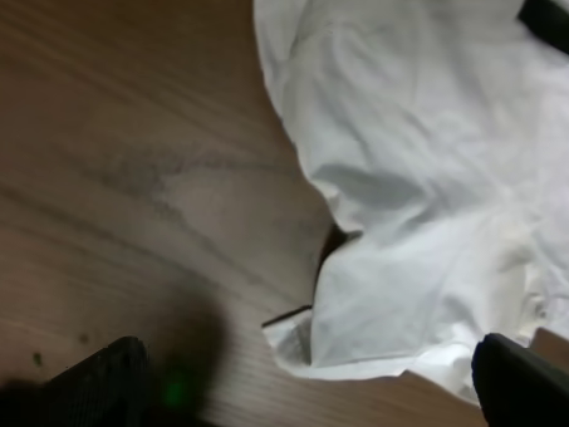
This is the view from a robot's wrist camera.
Depth reading at point <132, 63>?
[A] 11.3 centimeters
[B] 20.8 centimeters

[B]

Please report the distance between the lens and point <60, 62>.
[A] 43.0 centimeters
[B] 20.8 centimeters

[B]

Tell me how far it is between point <60, 62> and point <161, 150>.
[A] 3.0 centimeters
[B] 0.7 centimeters
[C] 6.3 centimeters
[D] 1.5 centimeters

[C]

depth of point <378, 187>
[A] 22.5 centimeters
[B] 78.5 centimeters
[C] 146.7 centimeters
[D] 42.0 centimeters

[A]

Depth estimate for point <307, 397>, please.
[A] 27.3 centimeters
[B] 42.6 centimeters

[A]

What's the as-the-crow-flies distance from point <307, 397> to point <204, 197>?
[A] 15.1 centimeters
[B] 7.1 centimeters

[A]

How distant is point <132, 63> from point <515, 155>?
[A] 21.0 centimeters
[B] 31.2 centimeters
[C] 14.1 centimeters
[D] 9.4 centimeters

[A]

